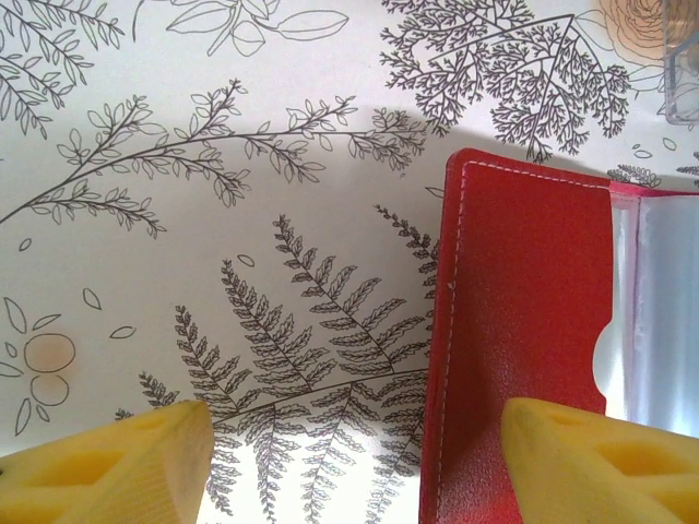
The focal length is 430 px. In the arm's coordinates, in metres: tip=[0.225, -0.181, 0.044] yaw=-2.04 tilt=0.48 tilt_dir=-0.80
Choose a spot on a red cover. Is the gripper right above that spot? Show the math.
Red cover: at (522, 308)
Where the gripper would land: (342, 379)
Gap right in the image ≈ 0.048 m
Gap up in the image ≈ 0.021 m
Image right, in the arm's axes = (cos(yaw), sin(yaw)) = (cos(-2.04), sin(-2.04)) = (-0.452, -0.892)
Image up, in the arm's axes = (-sin(yaw), cos(yaw)) = (0.892, -0.452)
Move = gap right × image right + gap up × image up = 0.048 × (-0.452, -0.892) + 0.021 × (0.892, -0.452) = (-0.003, -0.052) m
New position = tip + move = (0.225, -0.181) + (-0.003, -0.052) = (0.222, -0.233) m
Distance to move = √((-0.003)² + (-0.052)²) = 0.052 m
Lined up (within 0.02 m)? 0.052 ≥ 0.02, so no
